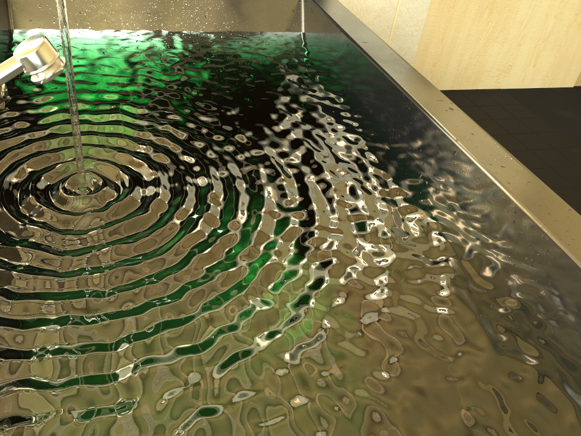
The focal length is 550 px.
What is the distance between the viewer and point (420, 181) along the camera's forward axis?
1.16m

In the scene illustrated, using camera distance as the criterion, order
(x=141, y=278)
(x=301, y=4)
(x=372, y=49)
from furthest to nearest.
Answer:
1. (x=301, y=4)
2. (x=372, y=49)
3. (x=141, y=278)

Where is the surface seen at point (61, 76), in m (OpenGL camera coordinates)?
(-0.56, 0.35, -1.33)

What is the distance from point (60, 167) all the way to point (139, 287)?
36 cm

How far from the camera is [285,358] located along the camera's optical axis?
0.76m

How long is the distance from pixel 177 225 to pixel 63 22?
366 millimetres

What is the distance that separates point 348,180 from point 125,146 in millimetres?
467

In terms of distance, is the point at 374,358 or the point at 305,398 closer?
the point at 305,398

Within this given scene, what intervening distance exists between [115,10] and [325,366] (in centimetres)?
130

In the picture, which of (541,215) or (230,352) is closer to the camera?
(230,352)

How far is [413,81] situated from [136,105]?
2.15 ft

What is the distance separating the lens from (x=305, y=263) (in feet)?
3.01

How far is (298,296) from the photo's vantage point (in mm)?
856

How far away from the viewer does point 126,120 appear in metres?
1.20

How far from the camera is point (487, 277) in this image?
0.95m

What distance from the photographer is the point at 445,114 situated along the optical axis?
117cm

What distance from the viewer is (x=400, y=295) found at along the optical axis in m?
0.89

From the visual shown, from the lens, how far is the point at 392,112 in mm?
1298

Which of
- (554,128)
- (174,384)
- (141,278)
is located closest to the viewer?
(174,384)

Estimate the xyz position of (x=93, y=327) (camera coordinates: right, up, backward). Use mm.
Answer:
(-273, -152, -754)

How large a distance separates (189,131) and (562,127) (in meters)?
2.49

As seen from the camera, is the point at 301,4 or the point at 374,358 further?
the point at 301,4

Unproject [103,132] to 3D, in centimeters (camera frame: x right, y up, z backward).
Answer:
(-40, 18, -116)
